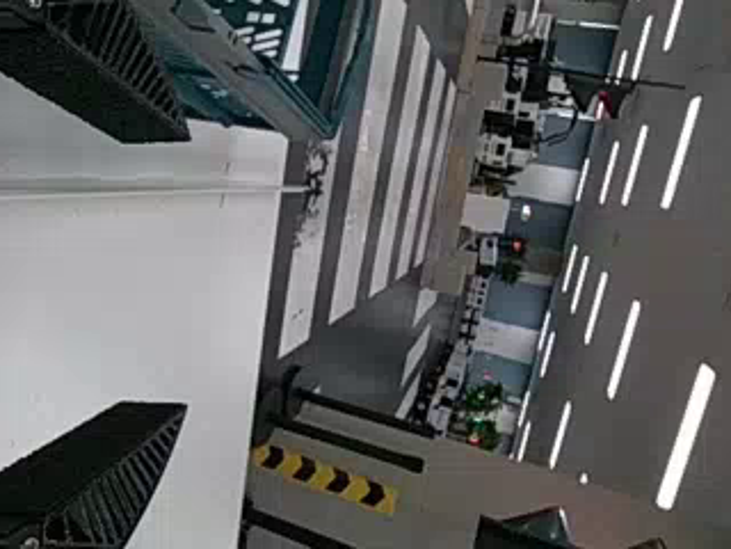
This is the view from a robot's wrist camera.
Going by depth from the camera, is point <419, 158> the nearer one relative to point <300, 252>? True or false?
False.
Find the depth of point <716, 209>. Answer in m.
4.3
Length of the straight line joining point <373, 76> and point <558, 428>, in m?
7.7
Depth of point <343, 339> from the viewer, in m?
3.9
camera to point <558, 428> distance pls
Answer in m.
8.7
